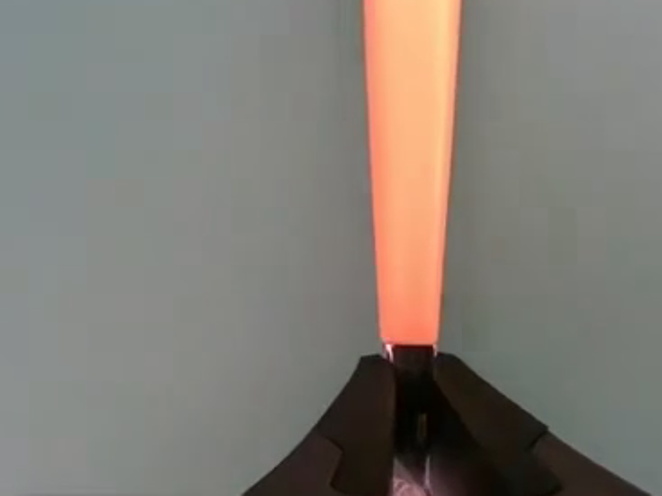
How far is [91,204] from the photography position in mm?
139

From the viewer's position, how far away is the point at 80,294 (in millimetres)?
137

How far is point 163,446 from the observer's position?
0.419ft

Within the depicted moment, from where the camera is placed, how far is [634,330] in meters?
0.111

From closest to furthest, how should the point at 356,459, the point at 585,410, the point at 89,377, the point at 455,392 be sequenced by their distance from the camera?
the point at 356,459 → the point at 455,392 → the point at 585,410 → the point at 89,377

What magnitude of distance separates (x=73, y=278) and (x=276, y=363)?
5.3 centimetres

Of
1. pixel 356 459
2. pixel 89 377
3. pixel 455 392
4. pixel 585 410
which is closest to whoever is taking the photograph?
pixel 356 459

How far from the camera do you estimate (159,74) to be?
0.140 m

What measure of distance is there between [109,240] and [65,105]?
0.118ft

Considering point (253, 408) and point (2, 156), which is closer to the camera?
point (253, 408)

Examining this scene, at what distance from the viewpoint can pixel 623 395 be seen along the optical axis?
0.110m

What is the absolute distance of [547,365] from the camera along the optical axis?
0.113m

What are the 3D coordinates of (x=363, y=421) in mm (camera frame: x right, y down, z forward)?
(4, 23, 76)

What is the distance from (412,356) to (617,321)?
44 mm

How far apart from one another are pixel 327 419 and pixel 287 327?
5.0 cm

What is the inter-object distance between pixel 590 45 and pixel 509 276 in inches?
2.00

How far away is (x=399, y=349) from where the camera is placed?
0.333 ft

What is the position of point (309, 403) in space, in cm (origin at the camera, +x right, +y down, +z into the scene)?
(-0.4, 3.3, 12.2)

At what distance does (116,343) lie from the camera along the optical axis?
0.438 feet

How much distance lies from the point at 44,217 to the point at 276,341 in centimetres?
6.5

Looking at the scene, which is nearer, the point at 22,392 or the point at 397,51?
the point at 397,51

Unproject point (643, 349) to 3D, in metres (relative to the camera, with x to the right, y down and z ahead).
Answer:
(0.061, 0.020, 0.110)

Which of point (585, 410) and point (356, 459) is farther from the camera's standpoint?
point (585, 410)
